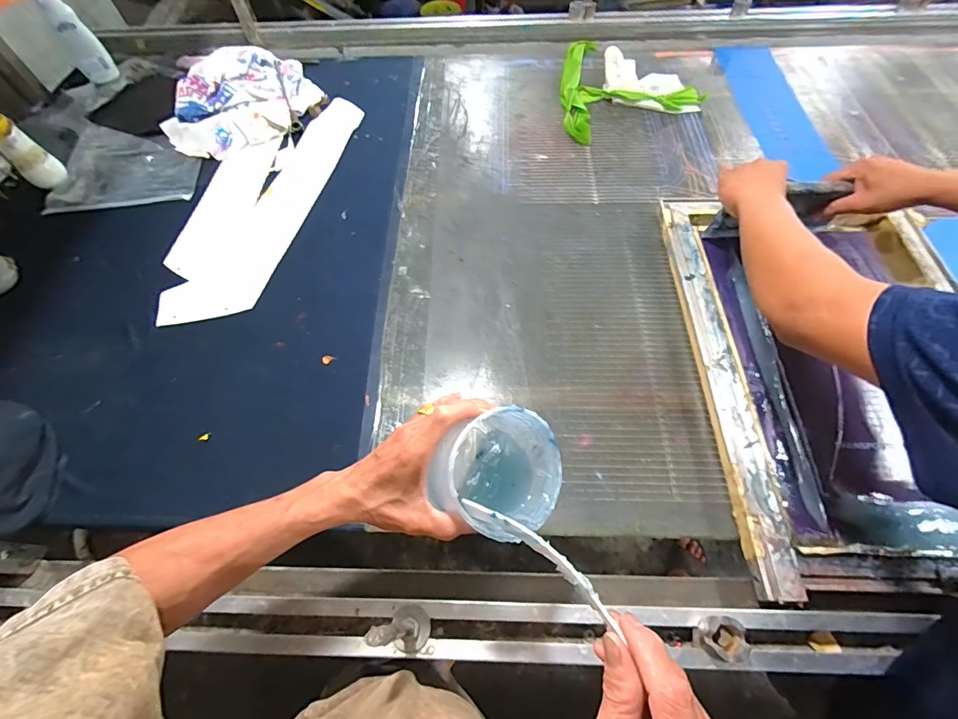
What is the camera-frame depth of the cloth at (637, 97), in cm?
88.0
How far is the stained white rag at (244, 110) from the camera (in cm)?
85.2
